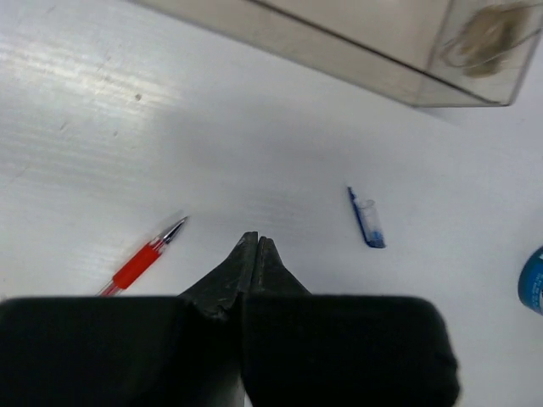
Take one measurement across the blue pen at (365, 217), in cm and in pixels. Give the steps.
Physical size ≈ 1.5 cm
Edges: (357, 220), (377, 213)
Size in pixels = √((377 − 357)² + (220 − 213)²) = 21 px
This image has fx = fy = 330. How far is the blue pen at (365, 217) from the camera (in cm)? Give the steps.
Depth = focal length × physical size / size in pixels = 330 × 1.5 / 21 = 23.6 cm
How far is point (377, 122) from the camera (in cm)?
21.0
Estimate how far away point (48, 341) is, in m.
0.032
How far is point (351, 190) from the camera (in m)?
0.217
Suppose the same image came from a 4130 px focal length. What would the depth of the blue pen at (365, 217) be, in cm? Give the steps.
Depth = focal length × physical size / size in pixels = 4130 × 1.5 / 21 = 295.0 cm
